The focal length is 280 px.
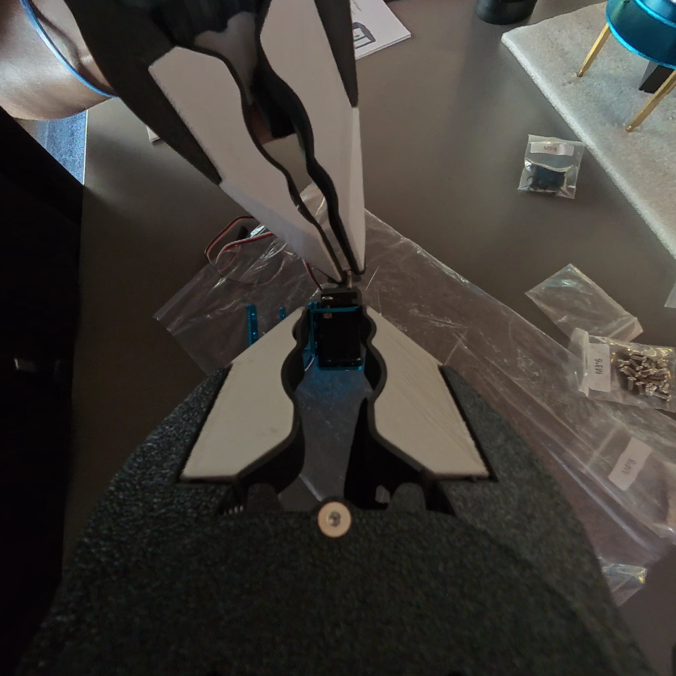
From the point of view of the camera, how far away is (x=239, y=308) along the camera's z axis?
8.50 inches

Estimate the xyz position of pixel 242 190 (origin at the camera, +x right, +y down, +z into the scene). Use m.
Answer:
(-0.038, -0.059, 0.113)

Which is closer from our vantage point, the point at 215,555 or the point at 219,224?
the point at 215,555

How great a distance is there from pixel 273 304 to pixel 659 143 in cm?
32.0

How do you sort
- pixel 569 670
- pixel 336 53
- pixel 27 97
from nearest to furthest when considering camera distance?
1. pixel 569 670
2. pixel 336 53
3. pixel 27 97

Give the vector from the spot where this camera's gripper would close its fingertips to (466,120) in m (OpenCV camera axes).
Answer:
(0.114, -0.177, 0.098)

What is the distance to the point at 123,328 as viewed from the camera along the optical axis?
0.222m

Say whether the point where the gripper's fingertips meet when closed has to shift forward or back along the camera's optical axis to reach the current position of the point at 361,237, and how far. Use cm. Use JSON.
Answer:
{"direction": "back", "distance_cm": 2.2}

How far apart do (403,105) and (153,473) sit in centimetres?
33.3

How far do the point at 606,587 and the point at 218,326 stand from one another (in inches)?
8.65

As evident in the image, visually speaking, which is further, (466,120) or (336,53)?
(466,120)

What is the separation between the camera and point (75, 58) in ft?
0.571

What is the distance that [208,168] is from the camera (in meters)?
0.109

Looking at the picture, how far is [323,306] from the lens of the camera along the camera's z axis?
0.469 feet

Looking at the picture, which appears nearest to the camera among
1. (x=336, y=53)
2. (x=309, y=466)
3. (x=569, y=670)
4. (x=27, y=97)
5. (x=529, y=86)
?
(x=569, y=670)

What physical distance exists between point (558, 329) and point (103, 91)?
350mm

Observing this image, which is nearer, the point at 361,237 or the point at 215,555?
the point at 215,555

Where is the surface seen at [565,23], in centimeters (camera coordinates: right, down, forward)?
(21.4, -29.6, 26.6)

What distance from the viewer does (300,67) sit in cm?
10.5

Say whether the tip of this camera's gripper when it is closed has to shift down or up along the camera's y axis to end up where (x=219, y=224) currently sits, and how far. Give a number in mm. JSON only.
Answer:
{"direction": "up", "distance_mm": 82}

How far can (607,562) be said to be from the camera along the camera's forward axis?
147mm

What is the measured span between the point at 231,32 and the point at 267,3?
2.3cm

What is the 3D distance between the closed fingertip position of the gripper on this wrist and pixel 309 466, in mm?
100

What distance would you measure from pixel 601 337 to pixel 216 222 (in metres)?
0.297

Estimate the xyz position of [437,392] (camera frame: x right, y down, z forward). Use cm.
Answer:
(2.9, 1.6, 8.3)

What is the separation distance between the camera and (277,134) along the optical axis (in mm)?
138

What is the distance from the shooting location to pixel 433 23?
29.4 centimetres
